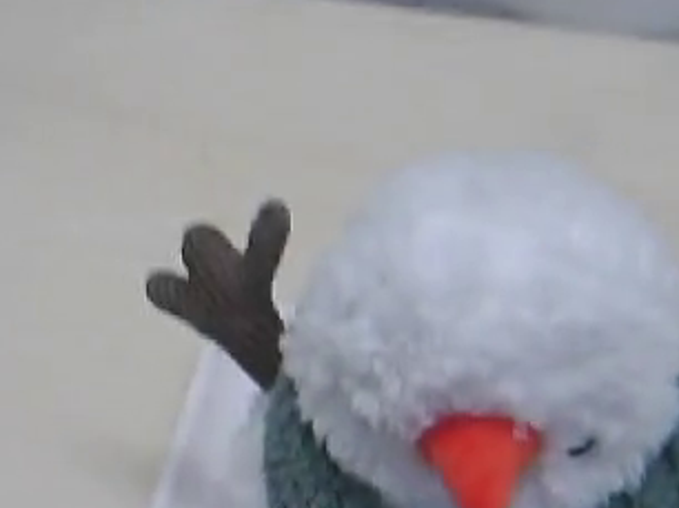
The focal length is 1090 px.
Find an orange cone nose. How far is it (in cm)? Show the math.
Pixel: (484, 455)
Edge pixels: (423, 435), (517, 484)
Apparent size = √((517 − 423)² + (484 − 435)²) = 106 px
Real size ≈ 2.6 cm
Distance from the camera = focal length × real size ÷ apparent size = 1090 × 2.6 ÷ 106 = 26.7 cm
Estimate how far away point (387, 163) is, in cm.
59.2
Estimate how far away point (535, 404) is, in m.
0.27
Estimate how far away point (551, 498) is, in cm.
29.5
